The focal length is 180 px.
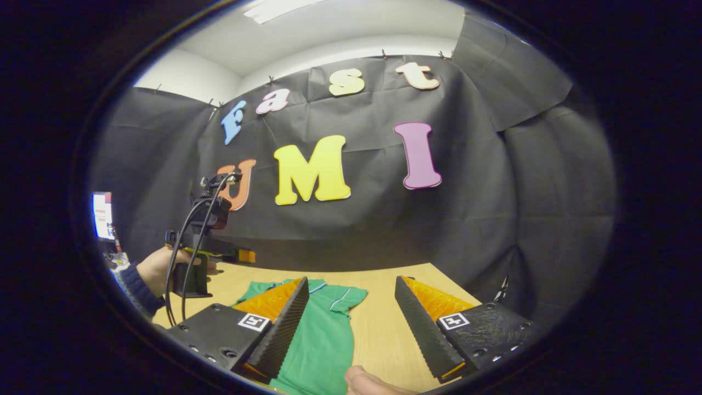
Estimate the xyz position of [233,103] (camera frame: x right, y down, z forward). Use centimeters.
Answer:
(-90.4, -85.6, 88.8)

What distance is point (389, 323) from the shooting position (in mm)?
318

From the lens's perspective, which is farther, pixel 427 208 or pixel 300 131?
pixel 300 131

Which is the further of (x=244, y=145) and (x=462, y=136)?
(x=244, y=145)

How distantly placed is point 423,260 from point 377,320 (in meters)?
0.43

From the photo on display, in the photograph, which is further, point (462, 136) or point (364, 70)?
point (364, 70)

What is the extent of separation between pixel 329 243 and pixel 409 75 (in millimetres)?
1034

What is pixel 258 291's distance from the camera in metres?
0.47

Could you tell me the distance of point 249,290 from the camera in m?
0.47

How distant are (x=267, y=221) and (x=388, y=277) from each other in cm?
58.5

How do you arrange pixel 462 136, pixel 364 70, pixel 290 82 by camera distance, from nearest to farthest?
pixel 462 136 < pixel 364 70 < pixel 290 82

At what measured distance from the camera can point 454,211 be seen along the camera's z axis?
0.62m

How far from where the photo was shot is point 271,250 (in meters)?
0.72

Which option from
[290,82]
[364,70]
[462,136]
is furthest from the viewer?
[290,82]

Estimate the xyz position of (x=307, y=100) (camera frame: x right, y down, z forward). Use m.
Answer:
(-0.249, -0.634, 0.789)

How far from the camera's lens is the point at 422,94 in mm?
642

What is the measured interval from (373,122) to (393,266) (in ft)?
2.39

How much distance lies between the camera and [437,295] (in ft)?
0.32

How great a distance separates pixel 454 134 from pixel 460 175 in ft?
0.68

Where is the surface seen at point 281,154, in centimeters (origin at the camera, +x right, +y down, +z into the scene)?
(-34.3, -25.8, 76.4)

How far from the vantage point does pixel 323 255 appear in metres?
0.71

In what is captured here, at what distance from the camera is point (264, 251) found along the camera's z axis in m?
0.73

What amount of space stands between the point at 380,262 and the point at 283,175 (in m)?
0.61
